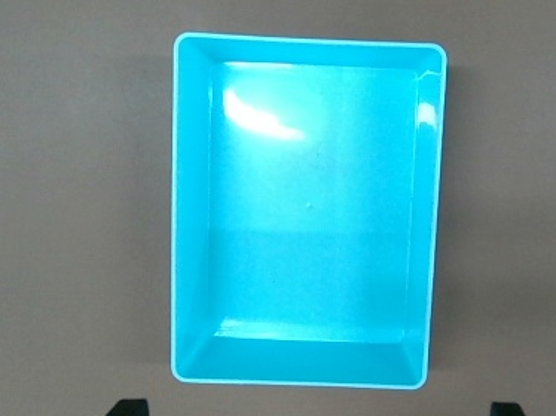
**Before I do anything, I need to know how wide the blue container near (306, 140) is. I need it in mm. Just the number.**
248

